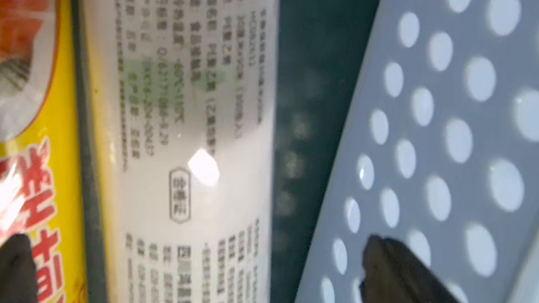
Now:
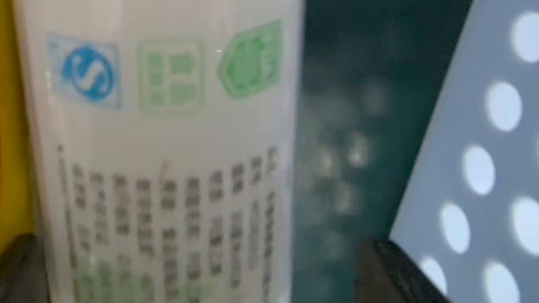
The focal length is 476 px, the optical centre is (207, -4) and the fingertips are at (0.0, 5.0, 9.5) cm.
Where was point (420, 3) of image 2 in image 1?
out of view
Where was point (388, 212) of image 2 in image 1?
[348, 94]
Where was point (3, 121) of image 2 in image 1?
out of view
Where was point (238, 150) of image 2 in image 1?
out of view
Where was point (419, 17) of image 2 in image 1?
out of view
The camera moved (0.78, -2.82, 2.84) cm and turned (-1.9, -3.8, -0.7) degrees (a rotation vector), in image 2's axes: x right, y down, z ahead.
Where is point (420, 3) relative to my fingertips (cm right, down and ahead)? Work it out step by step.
Match in image 1: out of view, so can't triangulate
Depth by eye ≈ 11.1 cm
Right of the camera = (x − centre x) × depth ÷ focal length = (420 − 207) × 11.1 ÷ 476 = 5.0 cm
Down from the camera = (y − centre y) × depth ÷ focal length = (3 − (-4)) × 11.1 ÷ 476 = 0.2 cm
From the fingertips = (right, down, depth) − fingertips = (5.0, 0.2, 11.1) − (0.0, 5.0, 9.5) = (5.0, -4.8, 1.6) cm
Between the fingers? no
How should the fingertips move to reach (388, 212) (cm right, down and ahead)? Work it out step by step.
Match in image 1: (348, 94)
Lens distortion: small
Corrected for the turn = (348, 94) rotated by (1.9, 3.8, 0.7) degrees = (381, 82)
Parallax in y = 82 − 212 = -130 px
Pixels from centre = 82 − (-4) = 86 px
Depth = (focal length × move down − pixels from centre × move ahead) ÷ parallax = (476 × (-2.82) − 86 × 2.84) ÷ (-130) = (-1342.32 − 244.24) ÷ (-130) = -1586.56 ÷ (-130) = 12.2 cm
Right of the camera ≈ 4.7 cm
Down from the camera ≈ 5.2 cm
From the fingertips = (right, down, depth) − fingertips = (4.7, 5.2, 12.2) − (0.0, 5.0, 9.5) = (4.7, 0.2, 2.7) cm
Between the fingers? no
